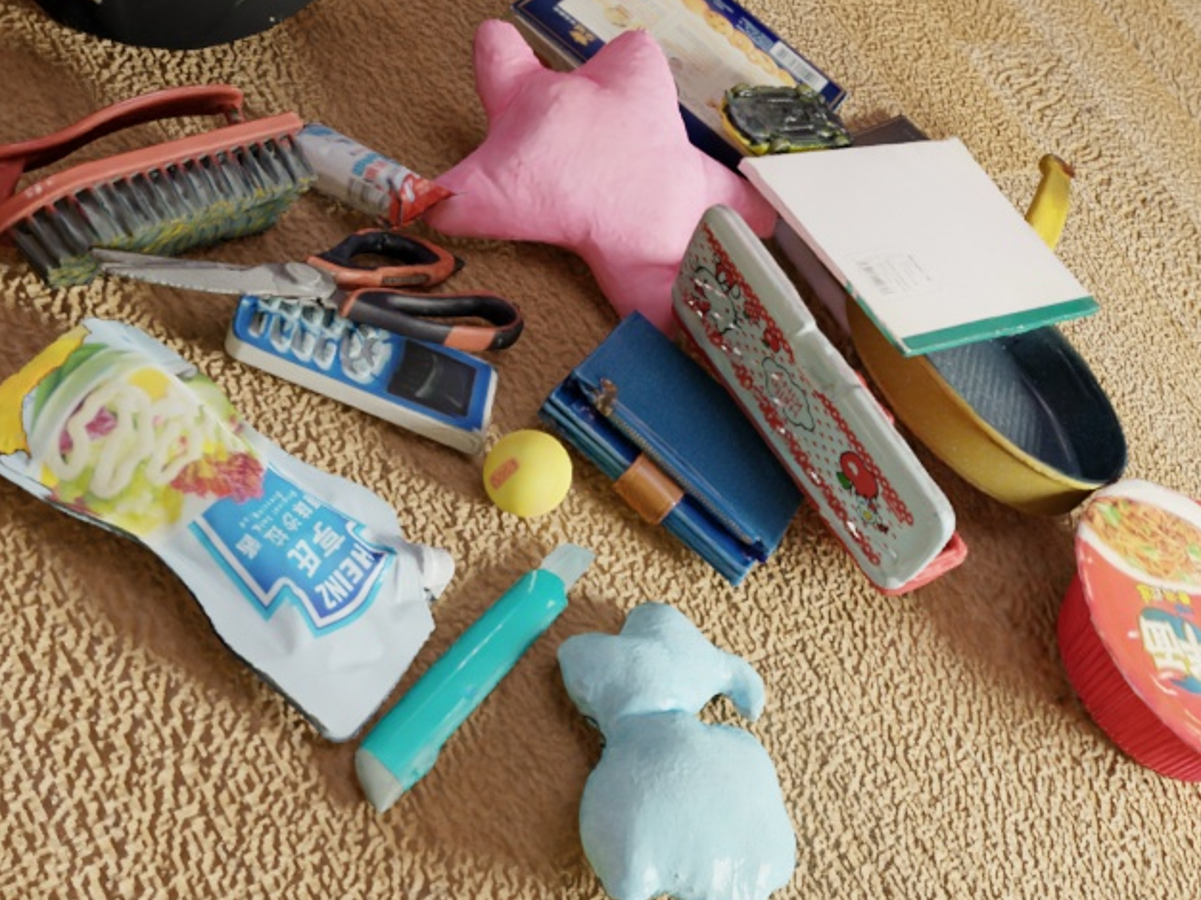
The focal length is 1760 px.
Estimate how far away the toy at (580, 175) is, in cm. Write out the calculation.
Endpoints: (475, 81), (776, 217)
Physical size ≈ 18.0 cm
Size in the image = √((776 − 475)² + (217 − 81)²) = 330 px
Depth = focal length × physical size ÷ size in the image = 1760 × 18.0 ÷ 330 = 96.0 cm
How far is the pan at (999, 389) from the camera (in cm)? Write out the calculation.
Endpoints: (1049, 156), (1036, 514)
Physical size ≈ 22.4 cm
Size in the image = √((1049 − 1036)² + (514 − 156)²) = 358 px
Depth = focal length × physical size ÷ size in the image = 1760 × 22.4 ÷ 358 = 110.1 cm
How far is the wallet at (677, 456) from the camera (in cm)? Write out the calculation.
Endpoints: (587, 357), (778, 546)
Physical size ≈ 13.5 cm
Size in the image = √((778 − 587)² + (546 − 357)²) = 269 px
Depth = focal length × physical size ÷ size in the image = 1760 × 13.5 ÷ 269 = 88.3 cm
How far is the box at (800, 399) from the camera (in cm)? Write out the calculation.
Endpoints: (689, 239), (935, 577)
Physical size ≈ 21.0 cm
Size in the image = √((935 − 689)² + (577 − 239)²) = 418 px
Depth = focal length × physical size ÷ size in the image = 1760 × 21.0 ÷ 418 = 88.4 cm
